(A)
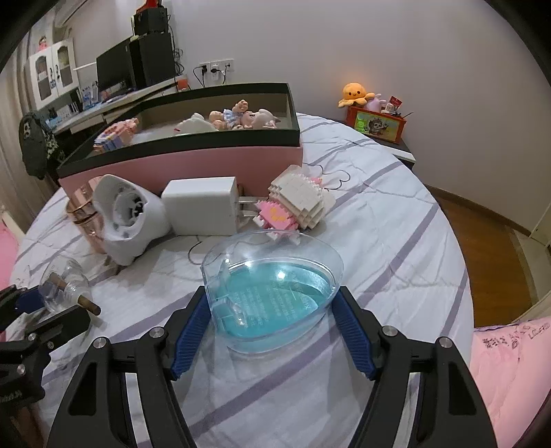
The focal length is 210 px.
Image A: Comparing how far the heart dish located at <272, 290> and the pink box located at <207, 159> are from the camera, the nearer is the heart dish.
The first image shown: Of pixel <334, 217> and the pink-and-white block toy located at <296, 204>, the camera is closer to the pink-and-white block toy located at <296, 204>.
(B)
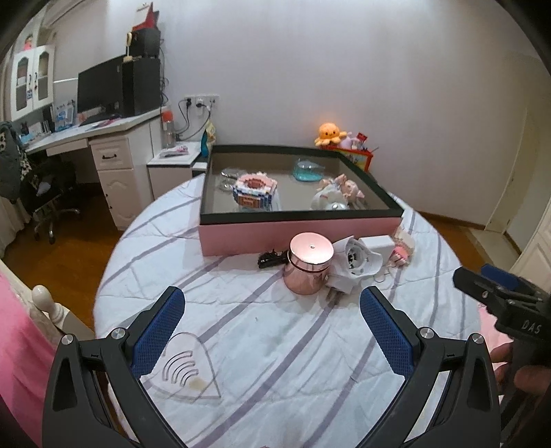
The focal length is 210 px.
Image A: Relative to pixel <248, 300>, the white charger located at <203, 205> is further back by 2.7 cm.
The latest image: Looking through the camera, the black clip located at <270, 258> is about 23.9 cm away.
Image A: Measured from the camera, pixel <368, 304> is 11.1 cm away.
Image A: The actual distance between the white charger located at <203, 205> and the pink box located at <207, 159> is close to 4.5 cm.
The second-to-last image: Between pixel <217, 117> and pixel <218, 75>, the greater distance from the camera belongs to pixel <218, 75>.
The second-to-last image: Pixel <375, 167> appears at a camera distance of 20.6 cm.
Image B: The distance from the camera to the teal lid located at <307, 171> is 40.7 cm.
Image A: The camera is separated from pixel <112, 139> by 16.6 cm.
